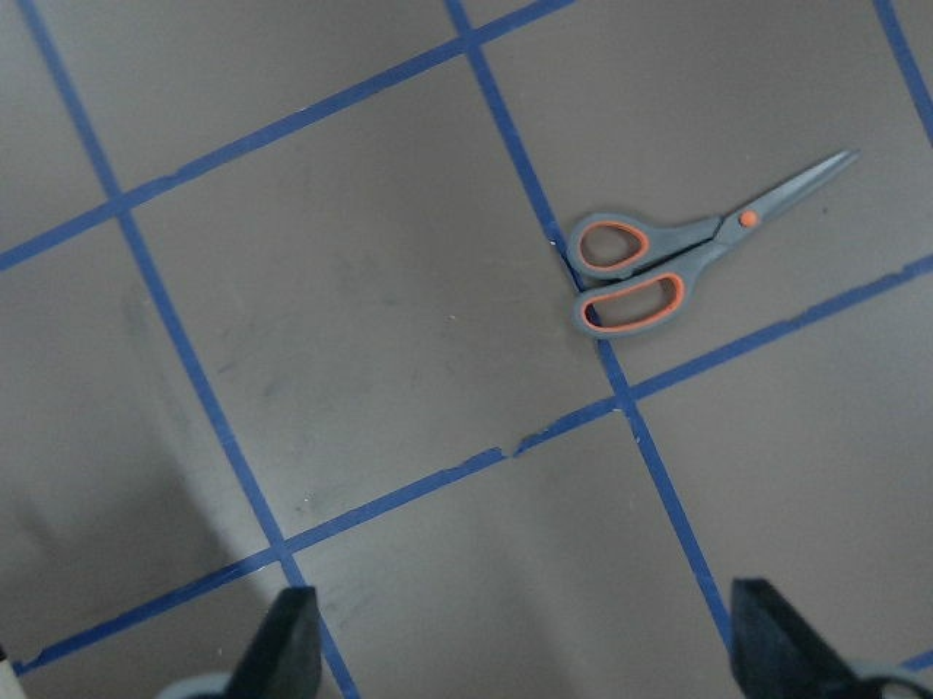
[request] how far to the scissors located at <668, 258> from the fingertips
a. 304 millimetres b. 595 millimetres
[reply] a. 304 millimetres
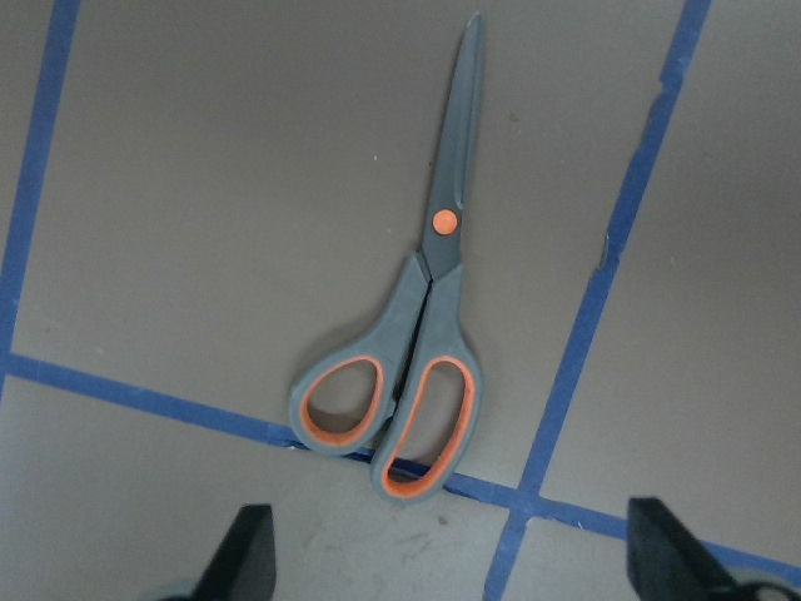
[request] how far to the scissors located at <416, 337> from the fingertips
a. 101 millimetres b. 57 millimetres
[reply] a. 101 millimetres
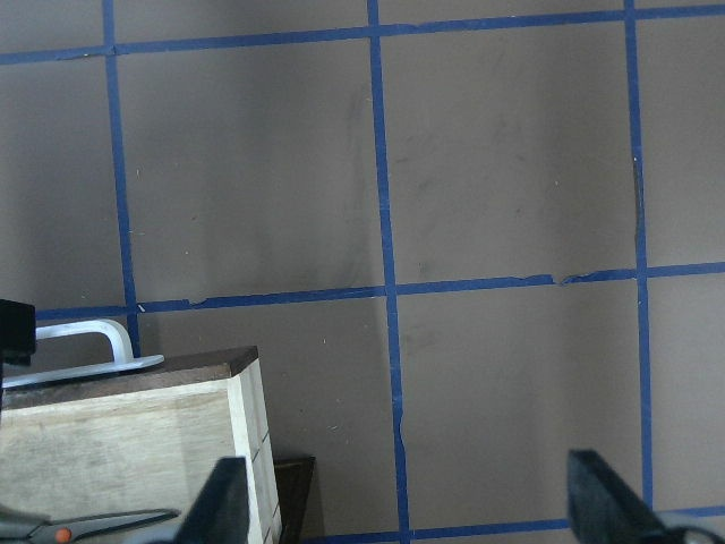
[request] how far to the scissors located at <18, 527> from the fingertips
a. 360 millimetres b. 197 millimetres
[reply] a. 360 millimetres
